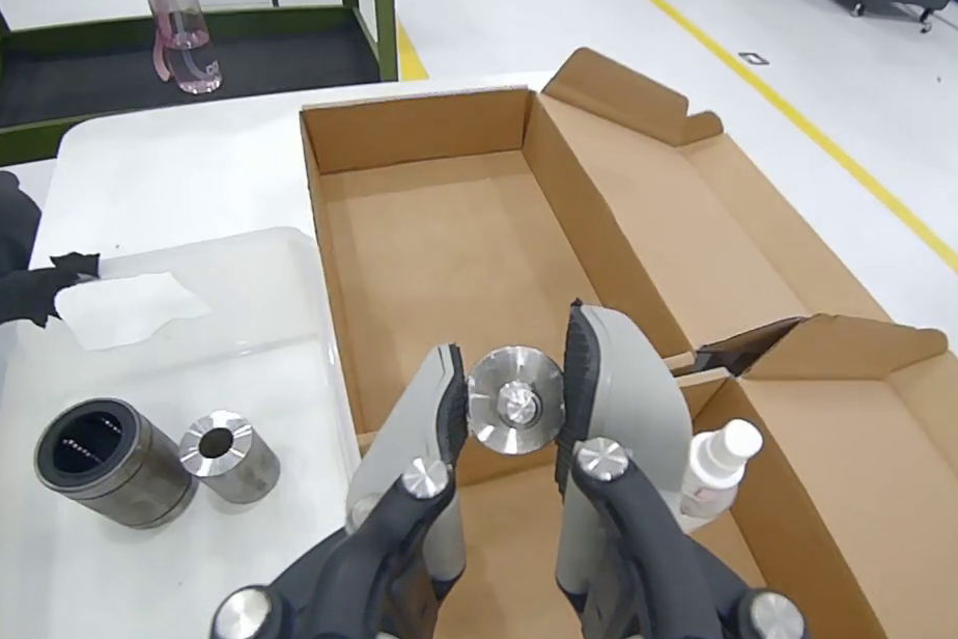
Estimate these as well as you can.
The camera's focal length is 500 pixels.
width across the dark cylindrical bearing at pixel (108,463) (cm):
5.5
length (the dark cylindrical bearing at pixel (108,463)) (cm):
8.3
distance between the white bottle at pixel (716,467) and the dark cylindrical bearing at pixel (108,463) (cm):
29.3
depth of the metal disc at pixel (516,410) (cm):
12.2
